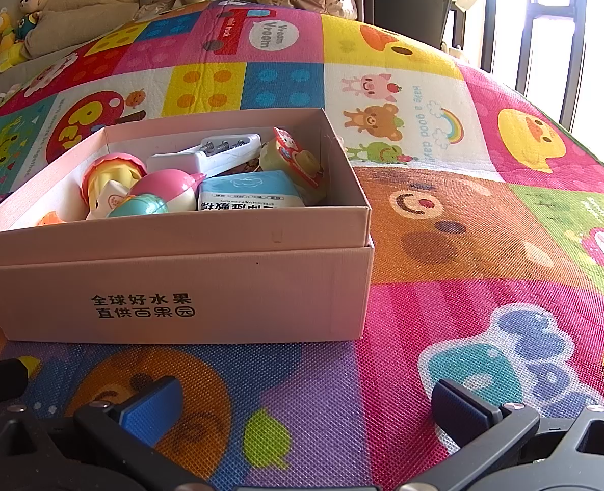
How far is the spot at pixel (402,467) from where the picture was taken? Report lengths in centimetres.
Approx. 11.7 centimetres
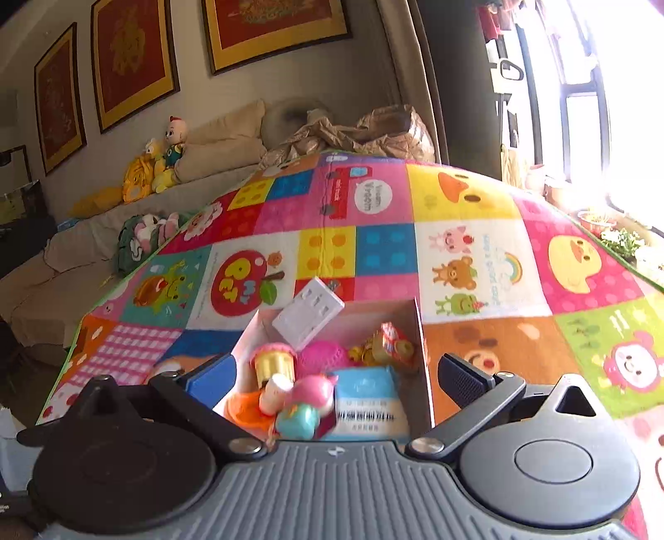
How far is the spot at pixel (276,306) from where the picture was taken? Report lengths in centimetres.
Approx. 48.7 centimetres
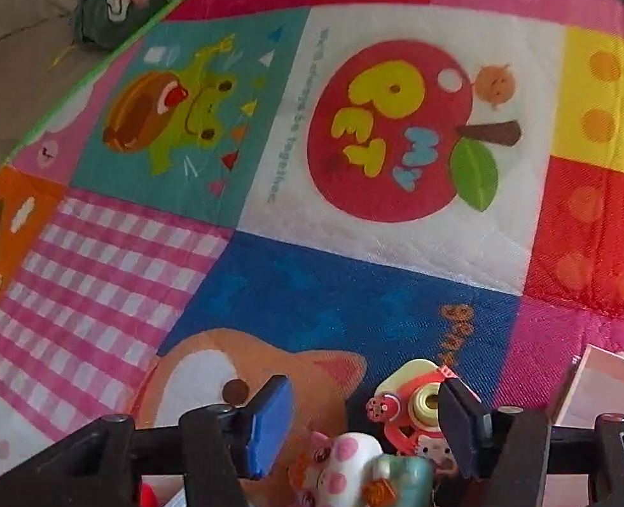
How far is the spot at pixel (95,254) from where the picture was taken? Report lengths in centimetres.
Approx. 35.7 centimetres
